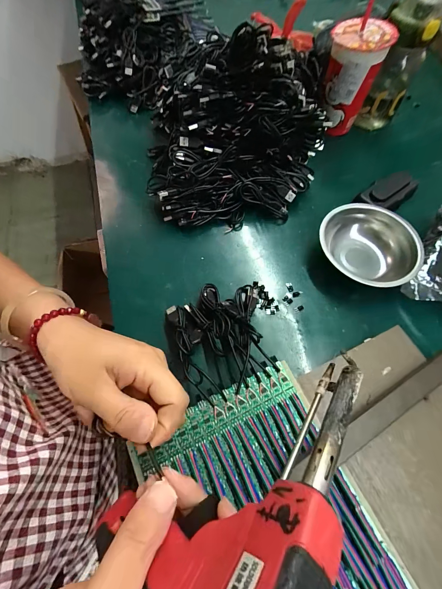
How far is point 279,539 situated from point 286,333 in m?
0.230

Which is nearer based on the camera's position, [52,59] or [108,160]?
[108,160]

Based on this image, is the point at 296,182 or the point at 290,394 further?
the point at 296,182

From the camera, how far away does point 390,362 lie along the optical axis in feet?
0.910

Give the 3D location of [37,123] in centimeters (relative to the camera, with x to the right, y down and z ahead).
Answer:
(-86.0, -80.3, 124.8)

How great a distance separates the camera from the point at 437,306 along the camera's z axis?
0.323m

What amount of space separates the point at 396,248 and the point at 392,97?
307 mm

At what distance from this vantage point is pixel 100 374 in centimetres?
17.8

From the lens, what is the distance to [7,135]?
130.9 centimetres

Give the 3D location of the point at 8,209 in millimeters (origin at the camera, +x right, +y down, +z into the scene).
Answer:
(-1120, -446, 1401)

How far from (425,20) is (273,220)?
0.349 m

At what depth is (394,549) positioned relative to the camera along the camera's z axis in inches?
8.22

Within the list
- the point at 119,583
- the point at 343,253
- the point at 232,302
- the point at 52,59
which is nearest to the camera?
the point at 119,583

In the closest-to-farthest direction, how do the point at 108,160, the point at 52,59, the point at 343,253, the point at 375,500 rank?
1. the point at 375,500
2. the point at 343,253
3. the point at 108,160
4. the point at 52,59

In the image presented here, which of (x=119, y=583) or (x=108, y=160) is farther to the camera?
(x=108, y=160)

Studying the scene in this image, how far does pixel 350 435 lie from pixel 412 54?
564mm

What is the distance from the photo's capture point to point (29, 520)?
18.5 cm

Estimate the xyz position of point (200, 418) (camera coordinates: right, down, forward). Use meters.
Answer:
(-0.019, 0.115, 0.246)

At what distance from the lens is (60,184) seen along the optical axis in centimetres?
142.8

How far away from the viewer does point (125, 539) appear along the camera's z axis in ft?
0.422

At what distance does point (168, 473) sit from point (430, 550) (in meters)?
0.225

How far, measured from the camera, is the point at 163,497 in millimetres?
146

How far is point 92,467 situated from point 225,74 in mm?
467
